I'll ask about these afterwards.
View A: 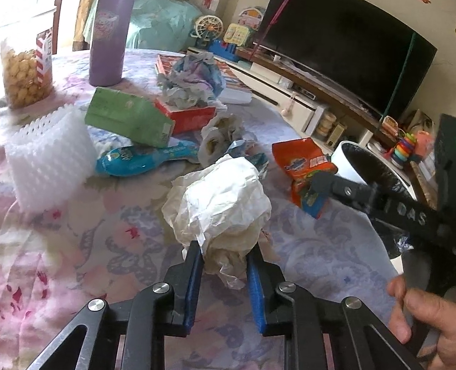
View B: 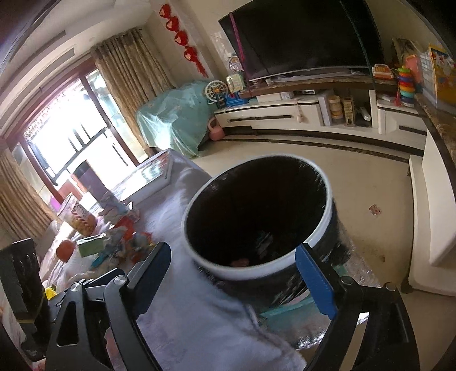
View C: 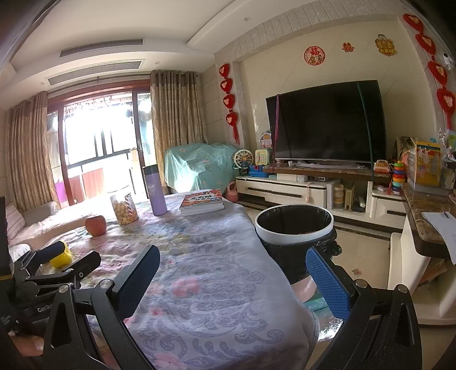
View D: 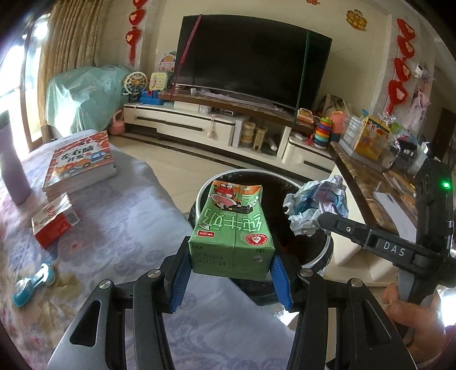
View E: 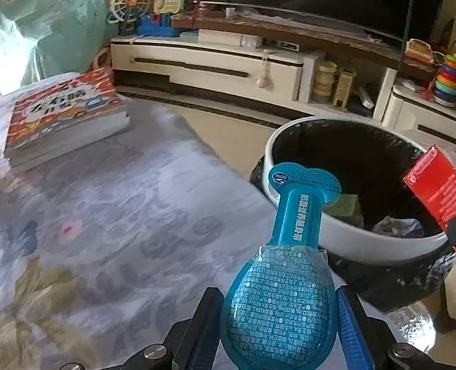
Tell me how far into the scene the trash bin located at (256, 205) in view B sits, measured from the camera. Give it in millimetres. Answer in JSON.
{"result_mm": 284}

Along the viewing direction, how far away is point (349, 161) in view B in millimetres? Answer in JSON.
{"result_mm": 791}

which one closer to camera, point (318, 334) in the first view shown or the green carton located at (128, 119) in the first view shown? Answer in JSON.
{"result": "point (318, 334) in the first view shown"}

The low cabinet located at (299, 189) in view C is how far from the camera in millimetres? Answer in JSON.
{"result_mm": 1403}

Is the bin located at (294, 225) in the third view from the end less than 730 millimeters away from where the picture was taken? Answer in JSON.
{"result": true}

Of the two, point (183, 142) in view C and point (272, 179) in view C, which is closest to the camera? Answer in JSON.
{"result": "point (272, 179) in view C"}

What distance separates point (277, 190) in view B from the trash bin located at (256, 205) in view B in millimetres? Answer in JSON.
{"result_mm": 43}

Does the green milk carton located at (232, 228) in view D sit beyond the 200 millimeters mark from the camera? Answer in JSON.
{"result": false}

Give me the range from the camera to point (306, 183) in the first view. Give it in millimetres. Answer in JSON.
{"result_mm": 195}

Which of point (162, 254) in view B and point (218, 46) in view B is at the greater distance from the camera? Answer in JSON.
{"result": "point (218, 46) in view B"}

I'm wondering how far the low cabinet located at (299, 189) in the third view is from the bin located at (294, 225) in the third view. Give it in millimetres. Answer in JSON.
{"result_mm": 1038}

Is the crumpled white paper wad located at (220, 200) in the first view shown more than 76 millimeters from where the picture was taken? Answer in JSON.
{"result": true}

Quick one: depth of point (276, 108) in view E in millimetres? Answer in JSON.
{"result_mm": 1316}

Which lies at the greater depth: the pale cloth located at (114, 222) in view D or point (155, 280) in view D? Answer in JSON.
{"result": "pale cloth located at (114, 222) in view D"}

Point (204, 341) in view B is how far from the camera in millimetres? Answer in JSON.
{"result_mm": 126}

